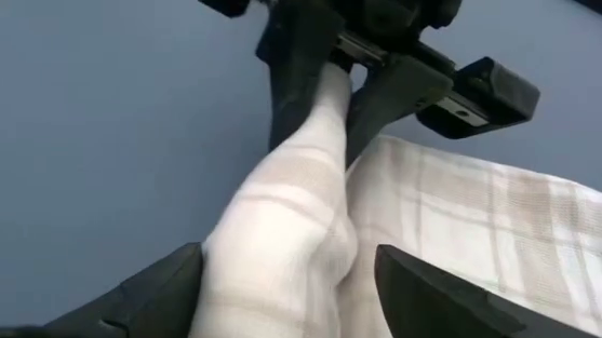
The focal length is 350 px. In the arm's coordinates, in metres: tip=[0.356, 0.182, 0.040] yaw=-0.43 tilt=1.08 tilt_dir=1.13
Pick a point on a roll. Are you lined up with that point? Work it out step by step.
Roll: pixel (280, 238)
Where the gripper would land if it went straight down: (292, 256)
Gap right in the image ≈ -0.004 m
Gap up in the image ≈ 0.004 m
Image right, in the arm's axes = (cos(yaw), sin(yaw)) = (cos(-0.43), sin(-0.43)) = (0.909, -0.417)
Image up, in the arm's axes = (-sin(yaw), cos(yaw)) = (0.417, 0.909)
Move = gap right × image right + gap up × image up = -0.004 × (0.909, -0.417) + 0.004 × (0.417, 0.909) = (-0.002, 0.005) m
Goal = tip + move = (0.356, 0.182) + (-0.002, 0.005) = (0.354, 0.187) m
Distance to move = √((-0.002)² + 0.005²) = 0.005 m
Lined up (within 0.02 m)? 0.005 < 0.02, so yes
